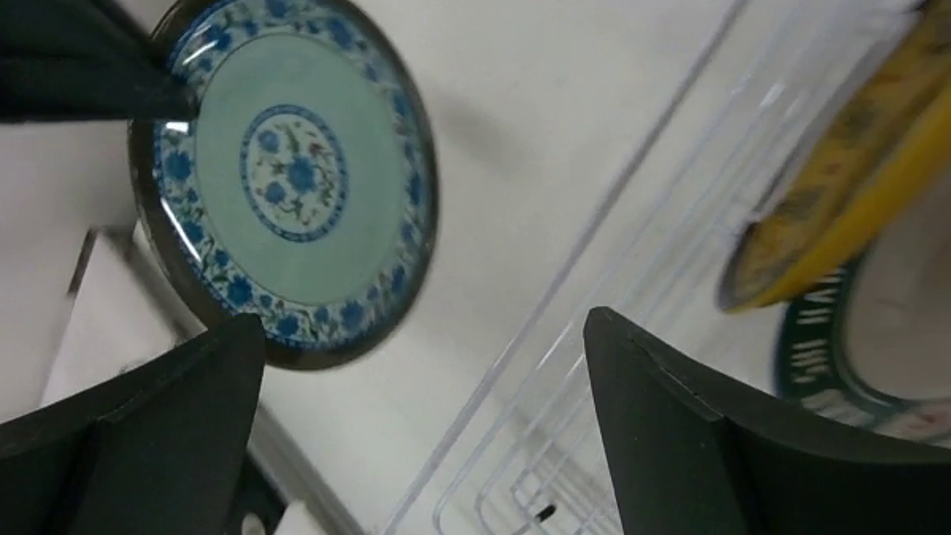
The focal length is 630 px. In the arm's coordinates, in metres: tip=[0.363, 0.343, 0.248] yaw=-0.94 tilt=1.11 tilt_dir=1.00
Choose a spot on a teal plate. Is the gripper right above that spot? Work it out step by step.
Teal plate: pixel (289, 203)
Going straight down, the gripper lands at: (684, 314)
Error right in the image ≈ -0.105 m
Error up in the image ≈ 0.046 m
Image right, in the arm's axes = (cos(yaw), sin(yaw)) = (cos(-0.94), sin(-0.94)) = (0.590, -0.808)
Image up, in the arm's axes = (-sin(yaw), cos(yaw)) = (0.808, 0.590)
Move = error right × image right + error up × image up = -0.105 × (0.590, -0.808) + 0.046 × (0.808, 0.590) = (-0.025, 0.112) m
Goal = tip + move = (0.363, 0.343) + (-0.025, 0.112) = (0.338, 0.455) m
Distance to move = √((-0.025)² + 0.112²) = 0.115 m
Lined up (within 0.02 m)? 0.115 ≥ 0.02, so no
